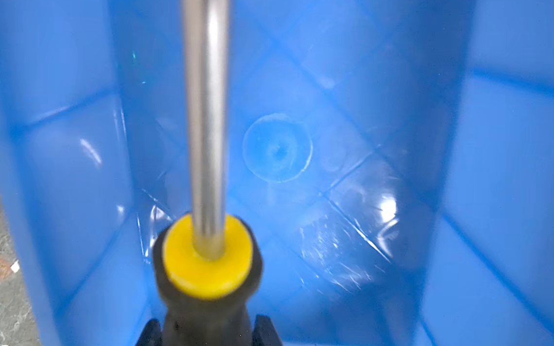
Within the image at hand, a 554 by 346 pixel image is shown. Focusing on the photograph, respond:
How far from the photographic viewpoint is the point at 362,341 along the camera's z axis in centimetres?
15.5

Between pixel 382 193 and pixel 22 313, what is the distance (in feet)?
0.621

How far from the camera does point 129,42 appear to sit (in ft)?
0.342

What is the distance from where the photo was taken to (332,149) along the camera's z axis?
0.400 feet

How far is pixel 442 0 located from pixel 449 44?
1.2 cm

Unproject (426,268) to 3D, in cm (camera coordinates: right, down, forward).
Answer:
(5.3, 3.3, 13.7)

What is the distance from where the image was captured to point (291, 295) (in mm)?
146

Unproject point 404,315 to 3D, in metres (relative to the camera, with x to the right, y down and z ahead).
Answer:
(0.049, 0.053, 0.148)

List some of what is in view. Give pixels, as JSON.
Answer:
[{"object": "screwdriver", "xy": [208, 265]}, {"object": "shaft", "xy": [205, 28]}]

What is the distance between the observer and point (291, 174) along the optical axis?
0.125 m

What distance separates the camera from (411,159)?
0.406 ft

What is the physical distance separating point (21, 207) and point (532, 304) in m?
0.120

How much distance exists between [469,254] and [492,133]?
0.113ft

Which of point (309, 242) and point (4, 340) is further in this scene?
point (4, 340)

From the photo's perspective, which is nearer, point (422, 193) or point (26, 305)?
point (422, 193)

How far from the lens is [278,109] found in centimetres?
11.6

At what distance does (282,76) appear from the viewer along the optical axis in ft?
0.366

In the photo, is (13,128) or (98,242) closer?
(13,128)
